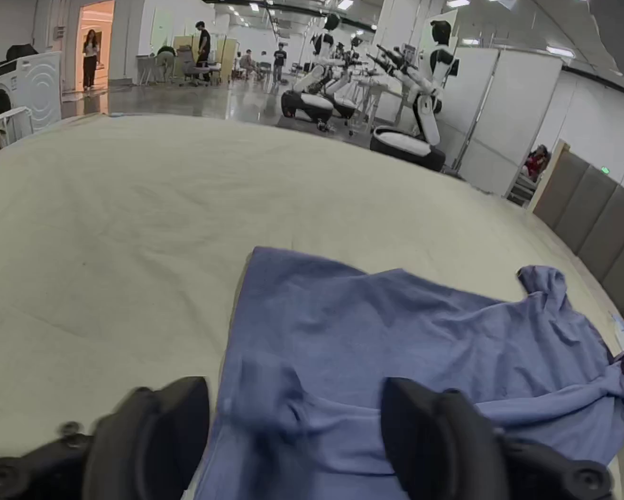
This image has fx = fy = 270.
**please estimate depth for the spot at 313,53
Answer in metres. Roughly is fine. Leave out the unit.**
2.98

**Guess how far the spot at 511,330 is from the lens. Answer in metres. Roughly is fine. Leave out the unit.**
0.27

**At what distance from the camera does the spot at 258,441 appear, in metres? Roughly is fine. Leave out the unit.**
0.13

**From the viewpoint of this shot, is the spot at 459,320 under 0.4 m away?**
Yes

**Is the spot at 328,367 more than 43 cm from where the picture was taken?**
No

